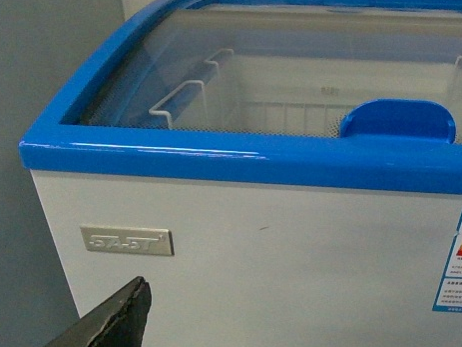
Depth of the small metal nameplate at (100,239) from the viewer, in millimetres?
295 millimetres
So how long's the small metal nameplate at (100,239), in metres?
0.069 metres
